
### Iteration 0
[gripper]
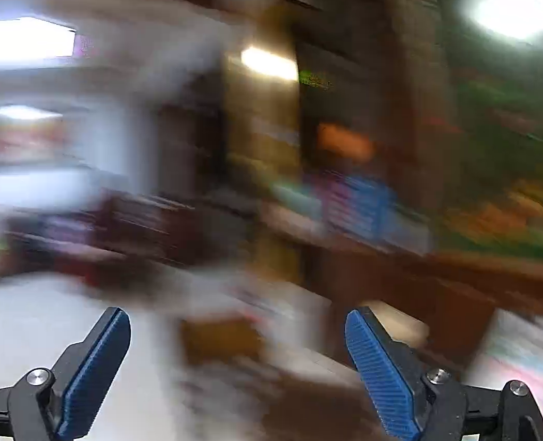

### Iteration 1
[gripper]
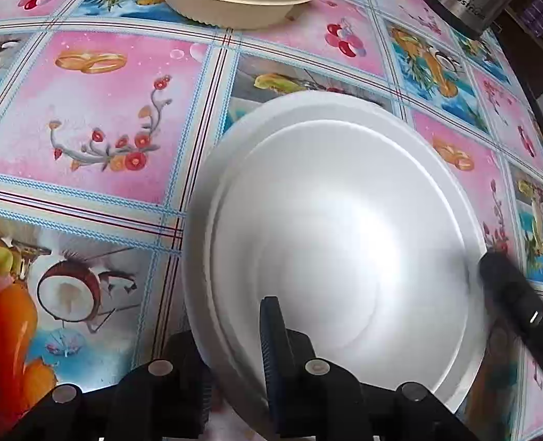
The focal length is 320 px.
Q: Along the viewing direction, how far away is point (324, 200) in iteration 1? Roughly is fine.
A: 14cm
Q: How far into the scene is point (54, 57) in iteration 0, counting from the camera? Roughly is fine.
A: 263cm
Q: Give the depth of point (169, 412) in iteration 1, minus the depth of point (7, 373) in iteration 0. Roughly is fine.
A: -134cm
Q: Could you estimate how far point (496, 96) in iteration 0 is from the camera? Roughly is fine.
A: 114cm
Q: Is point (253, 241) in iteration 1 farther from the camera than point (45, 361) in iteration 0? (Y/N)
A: N
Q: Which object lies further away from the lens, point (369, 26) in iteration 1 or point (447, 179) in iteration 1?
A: Point (369, 26) in iteration 1
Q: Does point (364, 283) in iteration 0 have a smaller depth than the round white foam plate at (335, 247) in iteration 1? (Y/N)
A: N
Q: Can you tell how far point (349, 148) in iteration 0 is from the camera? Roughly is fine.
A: 211cm
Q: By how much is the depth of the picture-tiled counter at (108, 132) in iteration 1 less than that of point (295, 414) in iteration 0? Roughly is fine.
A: 61cm
